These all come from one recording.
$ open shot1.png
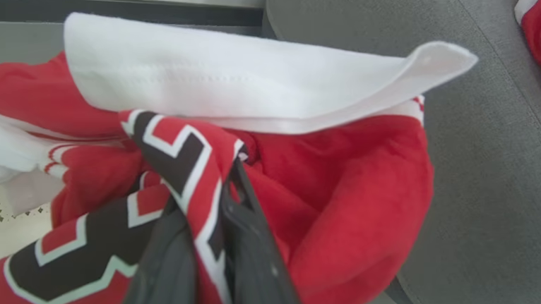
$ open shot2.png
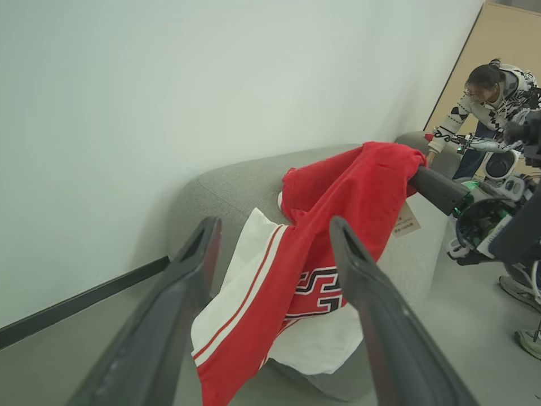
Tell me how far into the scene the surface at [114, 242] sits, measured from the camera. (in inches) About 23.8 inches.
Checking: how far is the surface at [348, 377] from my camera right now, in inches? About 18.1 inches.
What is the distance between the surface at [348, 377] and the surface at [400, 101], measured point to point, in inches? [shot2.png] About 77.9 inches.
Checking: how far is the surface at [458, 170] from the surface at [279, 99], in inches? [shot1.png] About 14.0 inches.
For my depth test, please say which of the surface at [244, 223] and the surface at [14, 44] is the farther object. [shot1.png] The surface at [14, 44].
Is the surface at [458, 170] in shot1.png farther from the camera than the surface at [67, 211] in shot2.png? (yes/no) No.
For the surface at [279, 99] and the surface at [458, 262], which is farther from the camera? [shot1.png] The surface at [458, 262].
